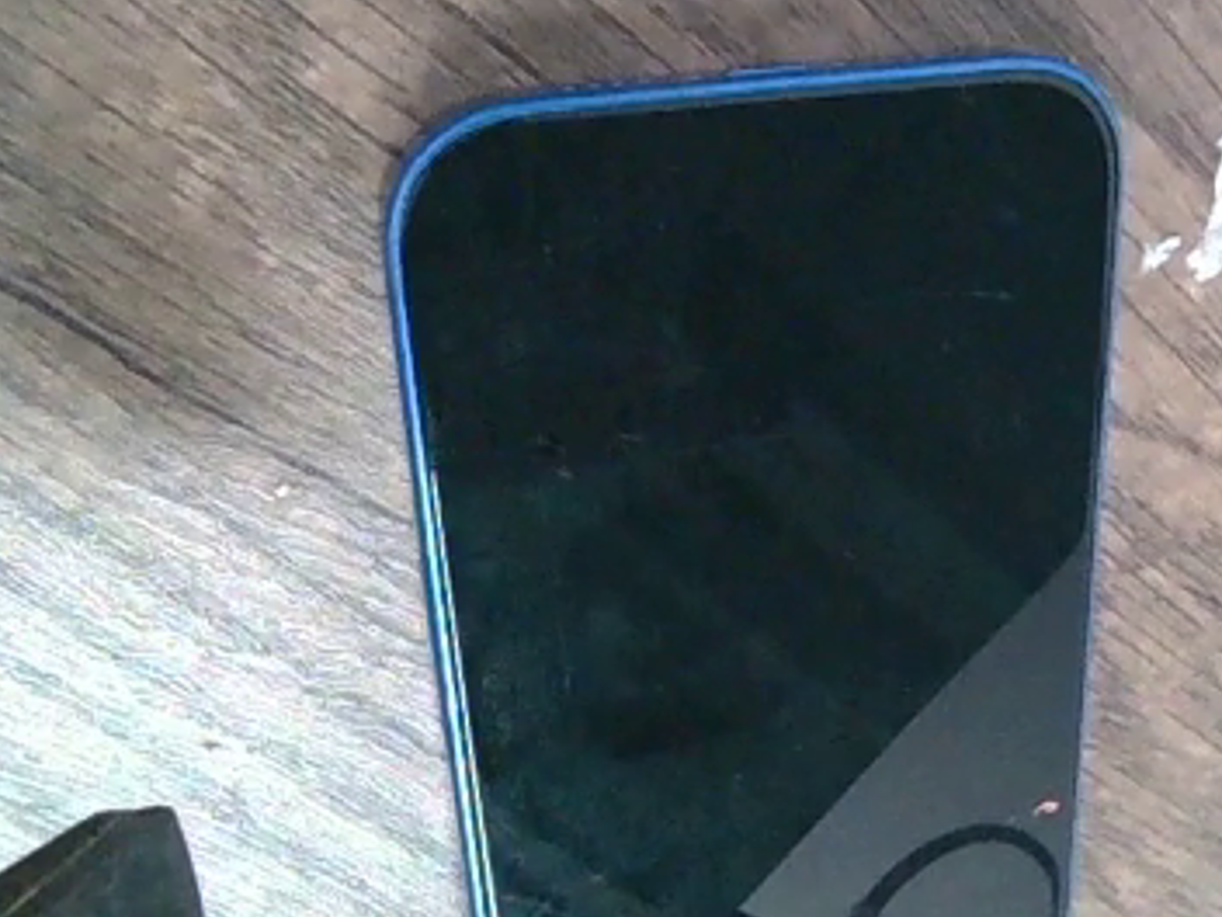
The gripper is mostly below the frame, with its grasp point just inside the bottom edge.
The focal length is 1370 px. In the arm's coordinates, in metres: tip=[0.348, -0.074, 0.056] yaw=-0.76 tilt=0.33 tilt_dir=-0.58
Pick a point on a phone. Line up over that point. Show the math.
Phone: at (758, 550)
Spot straight below the gripper: (591, 602)
Offset right in the image ≈ 0.017 m
Offset up in the image ≈ 0.002 m
Image right, in the arm's axes = (cos(yaw), sin(yaw)) = (cos(-0.76), sin(-0.76)) = (0.725, -0.689)
Image up, in the arm's axes = (-sin(yaw), cos(yaw)) = (0.689, 0.725)
Move = offset right × image right + offset up × image up = 0.017 × (0.725, -0.689) + 0.002 × (0.689, 0.725) = (0.014, -0.010) m
Target = tip + move = (0.348, -0.074) + (0.014, -0.010) = (0.362, -0.084) m
Length of the move = √(0.014² + (-0.010)²) = 0.017 m
Lined up to begin with (within 0.02 m)? 0.017 < 0.02, so yes
